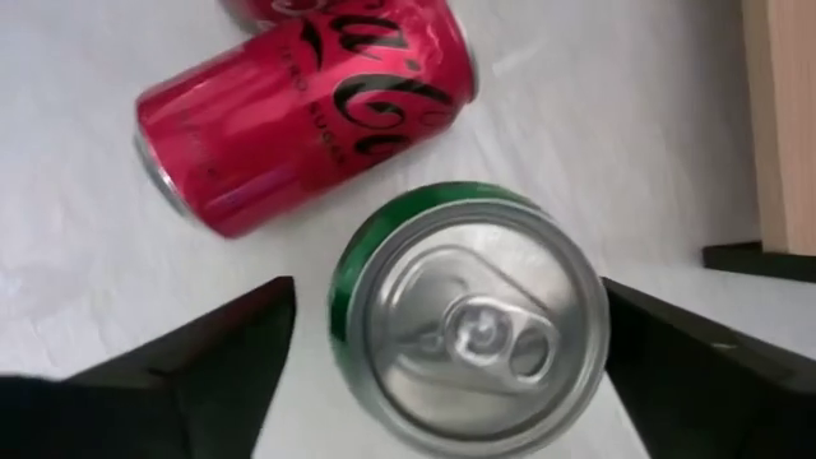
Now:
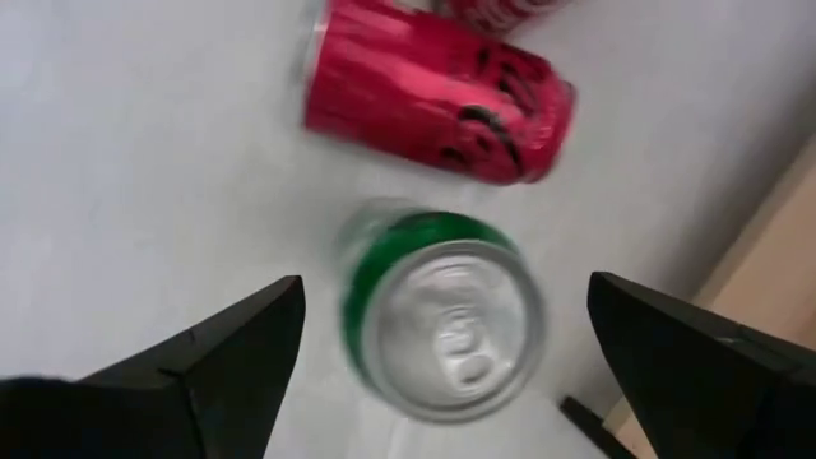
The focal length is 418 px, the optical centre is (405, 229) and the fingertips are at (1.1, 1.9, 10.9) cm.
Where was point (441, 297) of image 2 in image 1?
[430, 299]
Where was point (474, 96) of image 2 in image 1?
[333, 75]
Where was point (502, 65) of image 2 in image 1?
[334, 25]
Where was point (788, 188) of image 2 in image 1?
out of view
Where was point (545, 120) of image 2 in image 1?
[418, 30]
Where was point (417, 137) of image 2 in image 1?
[326, 156]
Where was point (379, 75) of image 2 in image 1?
[244, 133]
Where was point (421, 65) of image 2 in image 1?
[266, 97]
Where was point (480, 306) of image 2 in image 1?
[481, 275]
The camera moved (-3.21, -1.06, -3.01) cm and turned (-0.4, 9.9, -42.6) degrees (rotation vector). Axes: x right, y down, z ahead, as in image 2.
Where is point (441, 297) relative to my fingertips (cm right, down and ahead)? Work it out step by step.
Match in image 1: (430, 299)
Lens distortion: small
With the camera's turn undone = (430, 299) rotated by (0.4, -9.9, 42.6) degrees = (310, 270)
Disparity in x = 310 − 441 = -131 px
Pixels from centre = 310 − 405 = -95 px
Depth = (focal length × move right − pixels from centre × move ahead) ÷ disparity = (418 × (-3.21) − (-95) × (-3.01)) ÷ (-131) = (-1341.78 − 285.95) ÷ (-131) = -1627.73 ÷ (-131) = 12.4 cm
Right of the camera = (x − centre x) × depth ÷ focal length = (441 − 405) × 12.4 ÷ 418 = 1.1 cm
Down from the camera = (y − centre y) × depth ÷ focal length = (297 − 229) × 12.4 ÷ 418 = 2.0 cm
Offset = (right, down, depth) − fingertips = (1.1, 2.0, 12.4) − (1.1, 1.9, 10.9) = (0.0, 0.1, 1.5) cm
Would the fingertips close on that exact spot? maybe
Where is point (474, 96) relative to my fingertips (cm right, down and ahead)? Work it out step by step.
Match in image 1: (333, 75)
Lens distortion: small
With the camera's turn undone = (333, 75) rotated by (0.4, -9.9, 42.6) degrees = (392, 35)
Disparity in x = 392 − 474 = -82 px
Pixels from centre = 392 − 405 = -13 px
Depth = (focal length × move right − pixels from centre × move ahead) ÷ disparity = (418 × (-3.21) − (-13) × (-3.01)) ÷ (-82) = (-1341.78 − 39.13) ÷ (-82) = -1380.91 ÷ (-82) = 16.8 cm
Right of the camera = (x − centre x) × depth ÷ focal length = (474 − 405) × 16.8 ÷ 418 = 2.8 cm
Down from the camera = (y − centre y) × depth ÷ focal length = (96 − 229) × 16.8 ÷ 418 = -5.3 cm
Offset = (right, down, depth) − fingertips = (2.8, -5.3, 16.8) − (1.1, 1.9, 10.9) = (1.7, -7.2, 5.9) cm
Would the fingertips close on that exact spot? no
